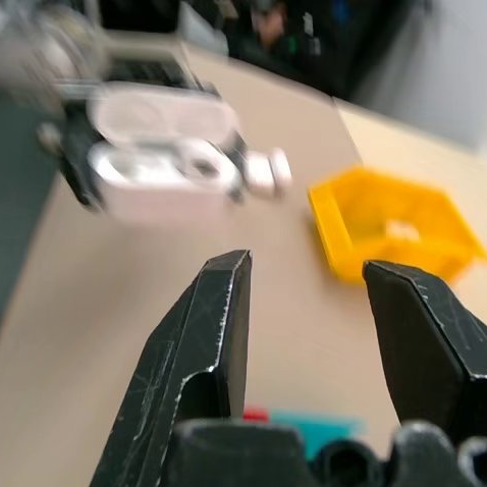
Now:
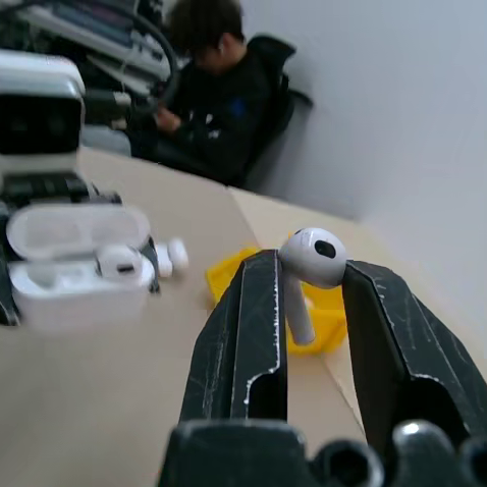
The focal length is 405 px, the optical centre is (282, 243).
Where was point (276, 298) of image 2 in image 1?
on the gripper
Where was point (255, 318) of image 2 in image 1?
on the gripper
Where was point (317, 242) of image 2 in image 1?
moved
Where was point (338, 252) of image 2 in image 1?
moved
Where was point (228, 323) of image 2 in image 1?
on the gripper
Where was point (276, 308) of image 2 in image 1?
on the gripper
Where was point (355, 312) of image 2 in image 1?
on the gripper
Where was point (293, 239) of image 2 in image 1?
moved
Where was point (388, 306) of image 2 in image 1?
on the gripper
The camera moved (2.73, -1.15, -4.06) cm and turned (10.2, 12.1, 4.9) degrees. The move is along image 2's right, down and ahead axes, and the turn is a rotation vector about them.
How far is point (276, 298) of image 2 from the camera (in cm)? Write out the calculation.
Same point in image 1: it moves with the camera, so can't triangulate
Depth by eye ~ 7.2 cm
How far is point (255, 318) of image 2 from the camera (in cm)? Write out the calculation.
Same point in image 1: it moves with the camera, so can't triangulate
Depth by eye ~ 6.7 cm
